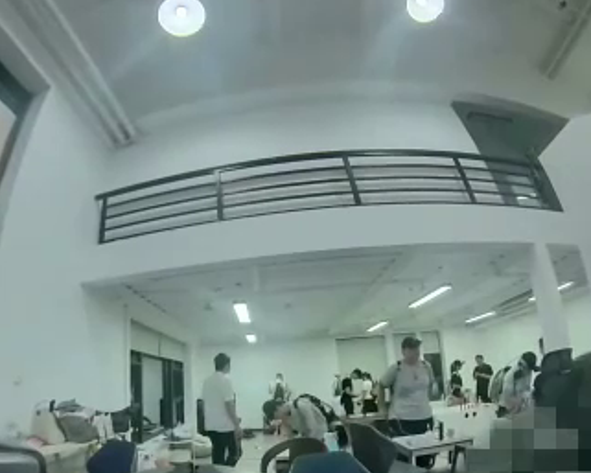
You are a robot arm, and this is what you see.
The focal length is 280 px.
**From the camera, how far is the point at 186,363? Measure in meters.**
5.875

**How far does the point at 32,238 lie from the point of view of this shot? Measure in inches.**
84.5

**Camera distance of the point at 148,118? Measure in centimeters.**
440.0

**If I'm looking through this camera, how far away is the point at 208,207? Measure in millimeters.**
3614

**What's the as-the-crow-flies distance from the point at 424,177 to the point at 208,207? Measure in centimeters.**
304.2

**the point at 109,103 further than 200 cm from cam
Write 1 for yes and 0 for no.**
1

